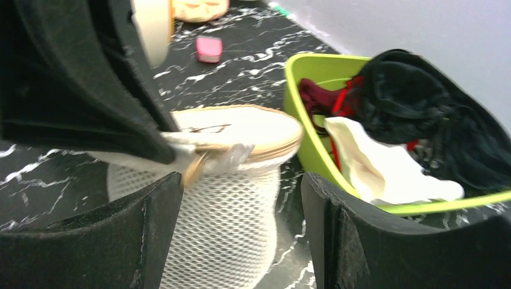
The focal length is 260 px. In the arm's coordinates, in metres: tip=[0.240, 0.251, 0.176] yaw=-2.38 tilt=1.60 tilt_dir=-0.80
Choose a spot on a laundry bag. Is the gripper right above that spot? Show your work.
Laundry bag: at (235, 141)
Going straight down, the gripper lands at: (235, 193)
Error right in the picture ≈ -0.005 m
Error up in the picture ≈ 0.019 m
Picture right, in the arm's axes = (cos(yaw), sin(yaw)) = (cos(-2.38), sin(-2.38)) = (-0.724, -0.690)
Picture up, in the arm's axes = (-sin(yaw), cos(yaw)) = (0.690, -0.724)
Move = error right * picture right + error up * picture up = -0.005 * (-0.724, -0.690) + 0.019 * (0.690, -0.724) = (0.017, -0.010) m
Goal = tip + move = (0.240, 0.251) + (0.017, -0.010) = (0.257, 0.241) m
Length of the move = sqrt(0.017^2 + (-0.010)^2) = 0.01972 m
Lined up (within 0.02 m)? 0.01972 < 0.02, so yes
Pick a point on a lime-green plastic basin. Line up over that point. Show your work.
Lime-green plastic basin: at (329, 69)
Going straight down, the gripper lands at: (235, 193)
Error right in the picture ≈ 0.164 m
Error up in the picture ≈ 0.305 m
Picture right, in the arm's axes = (cos(yaw), sin(yaw)) = (cos(-2.38), sin(-2.38)) = (-0.724, -0.690)
Picture up, in the arm's axes = (-sin(yaw), cos(yaw)) = (0.690, -0.724)
Move = error right * picture right + error up * picture up = 0.164 * (-0.724, -0.690) + 0.305 * (0.690, -0.724) = (0.092, -0.334) m
Goal = tip + move = (0.240, 0.251) + (0.092, -0.334) = (0.332, -0.083) m
Length of the move = sqrt(0.092^2 + (-0.334)^2) = 0.346 m
Lined up before moving (within 0.02 m)? 0.346 >= 0.02, so no
